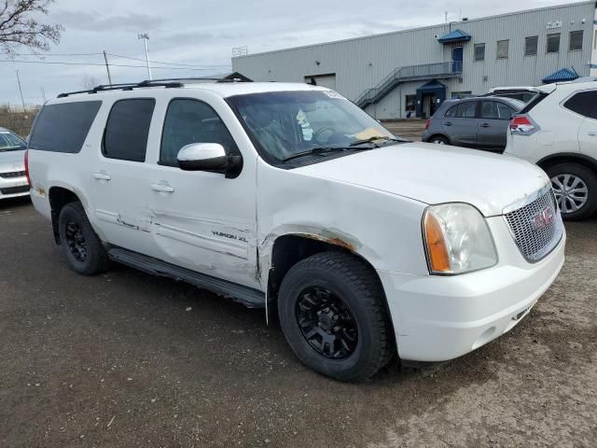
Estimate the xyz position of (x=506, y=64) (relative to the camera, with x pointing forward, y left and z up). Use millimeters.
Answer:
(41250, -17492, 13404)

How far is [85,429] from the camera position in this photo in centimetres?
270

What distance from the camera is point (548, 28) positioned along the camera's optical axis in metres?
38.5

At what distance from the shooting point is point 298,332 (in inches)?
123

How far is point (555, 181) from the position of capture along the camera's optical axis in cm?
617

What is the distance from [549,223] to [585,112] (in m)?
3.71

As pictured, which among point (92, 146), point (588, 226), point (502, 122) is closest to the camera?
point (92, 146)

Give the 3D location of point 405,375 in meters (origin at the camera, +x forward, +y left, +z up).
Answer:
(3.01, -0.66, -0.93)

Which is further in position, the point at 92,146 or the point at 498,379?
the point at 92,146

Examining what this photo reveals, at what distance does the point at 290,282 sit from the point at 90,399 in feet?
4.62

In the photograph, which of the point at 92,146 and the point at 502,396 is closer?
the point at 502,396

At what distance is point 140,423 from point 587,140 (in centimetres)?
582

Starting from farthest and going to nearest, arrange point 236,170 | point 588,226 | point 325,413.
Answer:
point 588,226 > point 236,170 > point 325,413

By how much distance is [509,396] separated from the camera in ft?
9.02

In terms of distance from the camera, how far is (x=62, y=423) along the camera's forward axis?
2758mm

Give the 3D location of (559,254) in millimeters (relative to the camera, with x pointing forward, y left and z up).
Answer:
(3113, -1658, -193)

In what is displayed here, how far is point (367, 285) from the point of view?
2.68m

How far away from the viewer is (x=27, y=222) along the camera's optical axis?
8.11 meters

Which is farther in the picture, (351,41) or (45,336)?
(351,41)

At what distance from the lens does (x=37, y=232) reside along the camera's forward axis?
7.37 metres

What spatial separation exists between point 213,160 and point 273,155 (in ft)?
1.31

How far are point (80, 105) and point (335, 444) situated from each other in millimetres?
4081

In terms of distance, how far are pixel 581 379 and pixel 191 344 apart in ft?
8.35
